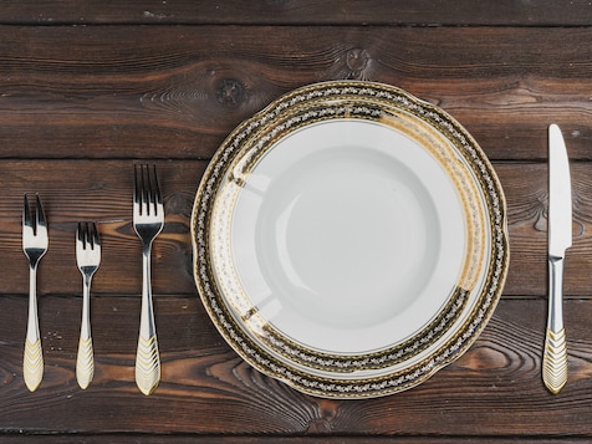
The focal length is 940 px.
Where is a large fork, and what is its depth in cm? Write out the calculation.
Location: (148, 234)
Edge pixels: (148, 167), (148, 393)
Apparent span = 393 - 167 = 226 px
Actual span ~ 19.5 cm
Depth = focal length * actual span / apparent span = 940 * 19.5 / 226 = 81.1 cm
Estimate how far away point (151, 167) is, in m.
0.813
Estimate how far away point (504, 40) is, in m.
0.817
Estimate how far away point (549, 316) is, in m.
0.802
